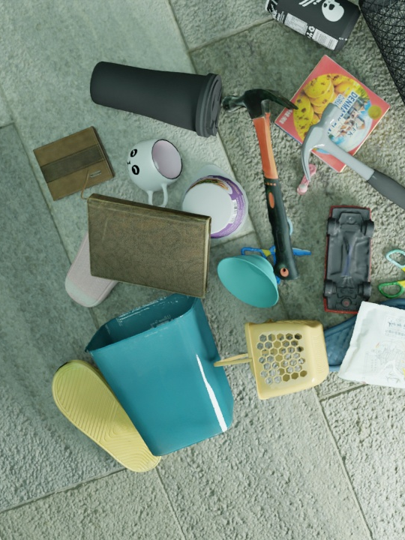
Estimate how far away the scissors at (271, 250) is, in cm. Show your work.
Edges: (242, 254), (292, 222)
Real size parallel to the image plane ≈ 10.7 cm
Size in the image = sqrt((292 - 242)^2 + (254 - 222)^2) = 59 px
Focal length ≈ 690 px
Distance = focal length * real size / size in the image = 690 * 10.7 / 59 = 125.1 cm
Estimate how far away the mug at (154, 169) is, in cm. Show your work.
Edges: (161, 138), (161, 206)
Real size parallel to the image plane ≈ 11.6 cm
Size in the image = 206 - 138 = 68 px
Distance = focal length * real size / size in the image = 690 * 11.6 / 68 = 117.7 cm
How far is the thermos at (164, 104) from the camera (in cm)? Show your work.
Edges: (89, 92), (221, 106)
Real size parallel to the image plane ≈ 22.4 cm
Size in the image = sqrt((221 - 89)^2 + (106 - 92)^2) = 133 px
Distance = focal length * real size / size in the image = 690 * 22.4 / 133 = 116.2 cm
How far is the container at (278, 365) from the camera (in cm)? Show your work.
Edges: (214, 363), (328, 363)
Real size parallel to the image plane ≈ 19.2 cm
Size in the image = 328 - 214 = 114 px
Distance = focal length * real size / size in the image = 690 * 19.2 / 114 = 116.2 cm
